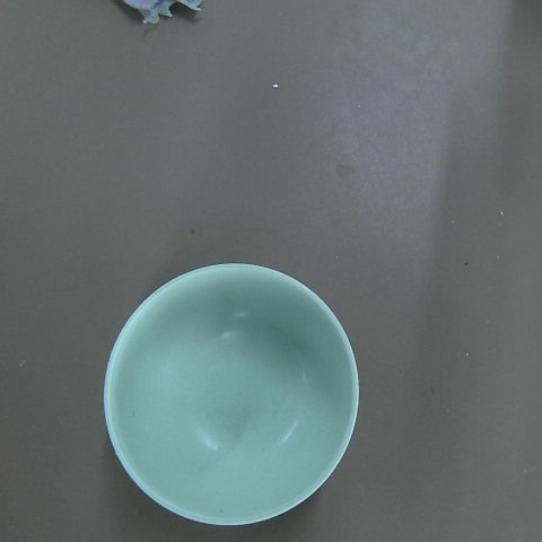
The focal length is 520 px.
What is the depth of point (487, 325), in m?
0.338
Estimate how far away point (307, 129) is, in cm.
36.8
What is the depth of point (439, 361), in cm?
33.4
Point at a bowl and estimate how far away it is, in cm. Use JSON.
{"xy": [232, 378], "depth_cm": 32.7}
